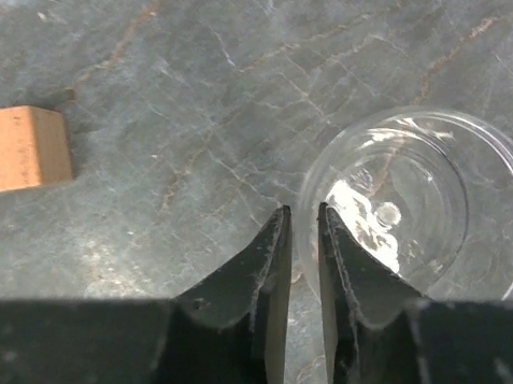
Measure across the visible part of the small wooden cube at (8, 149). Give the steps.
Actual size ≈ 3.0 cm
Edge pixels: (2, 108), (14, 189)
Size in pixels = √((14 - 2)² + (189 - 108)²) = 82 px
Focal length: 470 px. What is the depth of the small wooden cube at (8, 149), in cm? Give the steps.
Depth = focal length · actual size / size in pixels = 470 · 3.0 / 82 = 17.2 cm
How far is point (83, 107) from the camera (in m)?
0.199
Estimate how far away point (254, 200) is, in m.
0.205
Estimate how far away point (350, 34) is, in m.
0.209
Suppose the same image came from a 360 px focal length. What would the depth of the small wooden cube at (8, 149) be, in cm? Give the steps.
Depth = focal length · actual size / size in pixels = 360 · 3.0 / 82 = 13.2 cm
